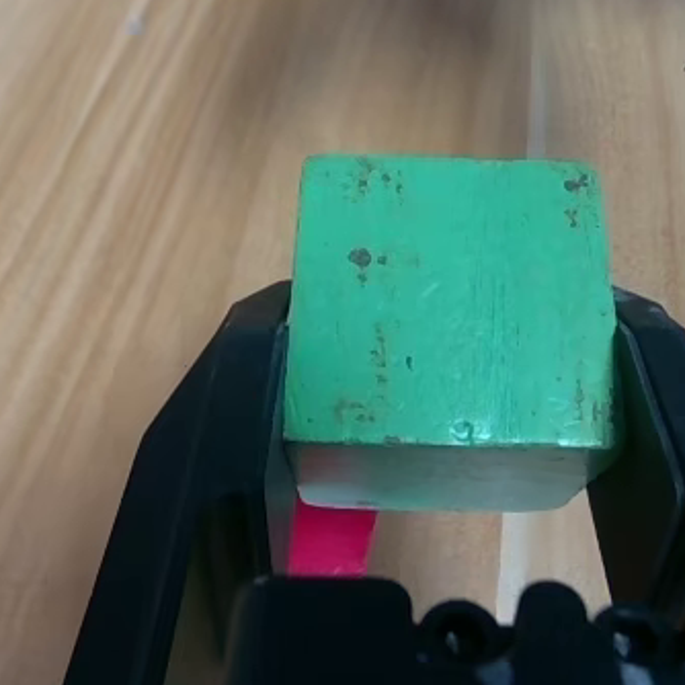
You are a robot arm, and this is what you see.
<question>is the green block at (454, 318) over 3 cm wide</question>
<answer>Yep</answer>
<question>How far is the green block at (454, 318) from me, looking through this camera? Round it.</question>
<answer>Somewhere near 10 cm.</answer>
